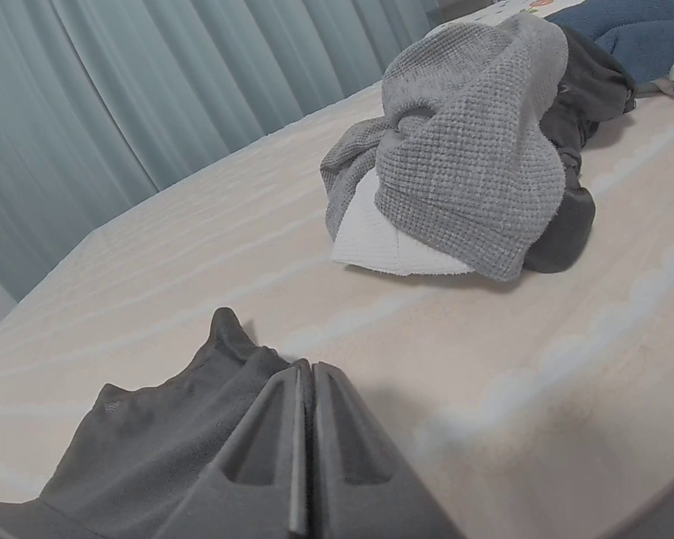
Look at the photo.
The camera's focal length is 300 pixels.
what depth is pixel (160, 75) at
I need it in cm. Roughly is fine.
97 cm

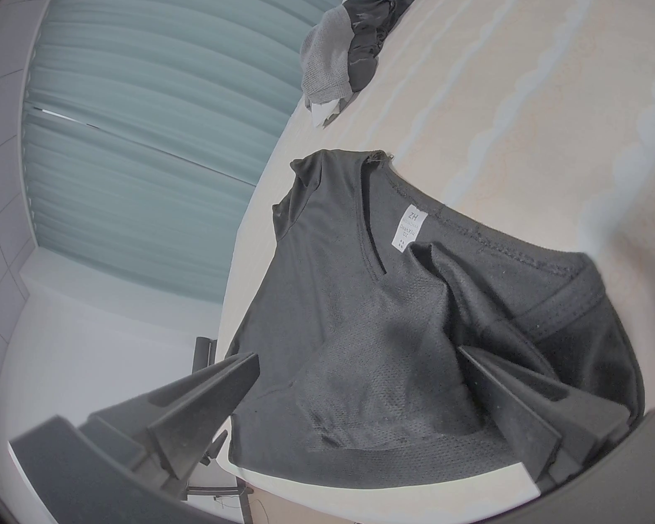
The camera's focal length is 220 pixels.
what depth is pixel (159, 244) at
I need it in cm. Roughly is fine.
184 cm

